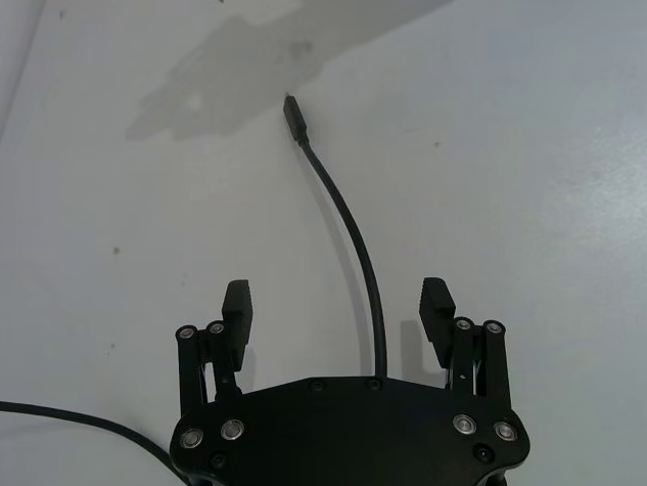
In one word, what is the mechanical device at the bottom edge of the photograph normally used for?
Gripping
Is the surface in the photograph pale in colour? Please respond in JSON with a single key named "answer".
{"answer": "yes"}
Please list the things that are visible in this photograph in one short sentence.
The photograph shows a black cable with a connector at its end, another section of black cable, a pale surface with shadows, and a black two-fingered gripper.
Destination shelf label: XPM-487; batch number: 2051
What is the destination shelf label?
The label is XPM-487.
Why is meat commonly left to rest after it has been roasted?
Resting allows the juices to redistribute, so that the meat remains moist when it is carved.
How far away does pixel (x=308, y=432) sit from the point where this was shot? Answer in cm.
10.2
